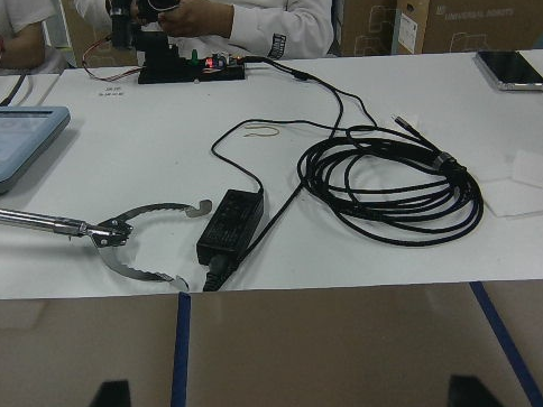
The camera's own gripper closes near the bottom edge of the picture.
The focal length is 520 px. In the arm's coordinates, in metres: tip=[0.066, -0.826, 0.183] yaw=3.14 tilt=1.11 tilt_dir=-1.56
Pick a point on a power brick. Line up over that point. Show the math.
Power brick: pixel (229, 220)
Where the gripper would land: below the image
Offset right in the image ≈ -0.039 m
Offset up in the image ≈ 0.372 m
Image right, in the arm's axes = (cos(yaw), sin(yaw)) = (cos(3.14), sin(3.14)) = (-1.000, 0.002)
Image up, in the arm's axes = (-sin(yaw), cos(yaw)) = (-0.002, -1.000)
Move = offset right × image right + offset up × image up = -0.039 × (-1.000, 0.002) + 0.372 × (-0.002, -1.000) = (0.038, -0.372) m
New position = tip + move = (0.066, -0.826) + (0.038, -0.372) = (0.104, -1.198) m
Length of the move = √(0.038² + (-0.372)²) = 0.374 m
Lined up to begin with (within 0.02 m)? 0.374 ≥ 0.02, so no
